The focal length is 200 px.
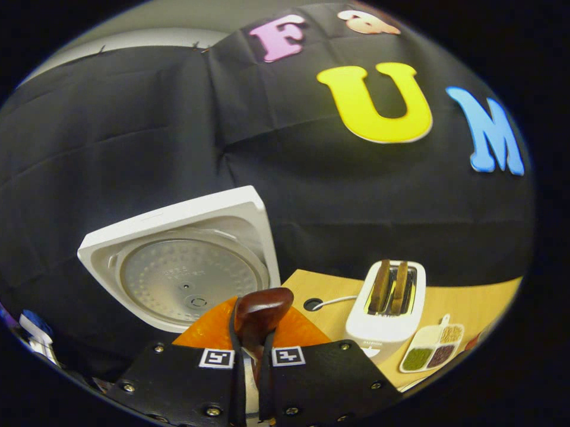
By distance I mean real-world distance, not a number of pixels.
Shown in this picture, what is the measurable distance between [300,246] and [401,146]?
0.527m

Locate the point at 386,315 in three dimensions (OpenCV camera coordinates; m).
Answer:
(0.163, 0.170, 0.220)

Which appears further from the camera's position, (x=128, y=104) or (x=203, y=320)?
(x=128, y=104)

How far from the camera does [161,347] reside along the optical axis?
51 mm

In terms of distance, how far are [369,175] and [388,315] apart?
43.1 cm

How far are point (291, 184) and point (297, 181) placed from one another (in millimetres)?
28

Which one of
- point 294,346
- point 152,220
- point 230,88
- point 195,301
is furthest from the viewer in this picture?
point 230,88

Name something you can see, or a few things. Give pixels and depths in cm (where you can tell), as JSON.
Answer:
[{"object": "small divided dish", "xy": [433, 350]}, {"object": "white toaster", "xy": [388, 314], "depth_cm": 22.0}, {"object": "spoon", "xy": [258, 318], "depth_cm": 8.2}]

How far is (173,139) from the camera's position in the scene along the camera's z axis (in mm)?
706

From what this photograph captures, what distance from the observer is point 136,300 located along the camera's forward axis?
17.8 centimetres

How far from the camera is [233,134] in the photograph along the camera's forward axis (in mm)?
679

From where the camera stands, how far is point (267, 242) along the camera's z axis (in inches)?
7.47

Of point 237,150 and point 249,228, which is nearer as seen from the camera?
point 249,228

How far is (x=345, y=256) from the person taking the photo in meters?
0.659

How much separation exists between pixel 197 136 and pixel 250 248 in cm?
73.4

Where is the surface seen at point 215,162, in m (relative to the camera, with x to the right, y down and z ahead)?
(-0.275, -0.239, 0.718)

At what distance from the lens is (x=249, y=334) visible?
0.271 ft

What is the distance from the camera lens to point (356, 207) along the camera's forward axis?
592mm
